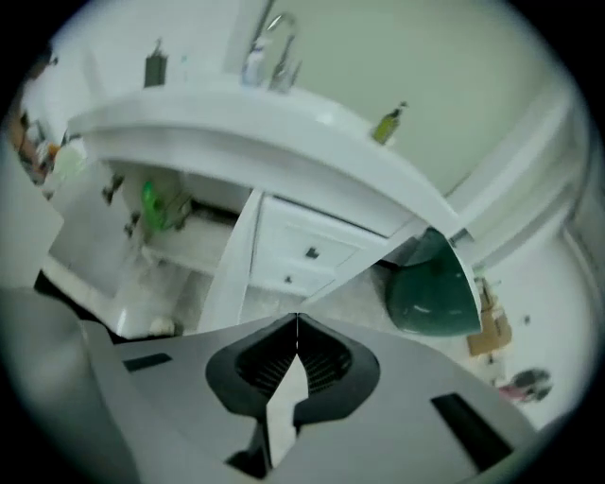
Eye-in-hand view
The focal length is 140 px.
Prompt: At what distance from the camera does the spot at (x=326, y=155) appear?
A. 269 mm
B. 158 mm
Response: B. 158 mm

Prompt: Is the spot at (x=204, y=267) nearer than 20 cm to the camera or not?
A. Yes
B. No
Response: B. No

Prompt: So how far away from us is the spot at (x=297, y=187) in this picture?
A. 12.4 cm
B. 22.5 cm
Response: B. 22.5 cm

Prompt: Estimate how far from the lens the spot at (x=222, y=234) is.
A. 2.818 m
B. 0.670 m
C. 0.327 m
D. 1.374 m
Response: B. 0.670 m

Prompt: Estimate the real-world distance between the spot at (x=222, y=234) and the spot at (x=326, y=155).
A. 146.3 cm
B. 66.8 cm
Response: B. 66.8 cm

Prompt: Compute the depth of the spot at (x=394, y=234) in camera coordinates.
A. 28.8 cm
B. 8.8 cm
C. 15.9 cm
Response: A. 28.8 cm

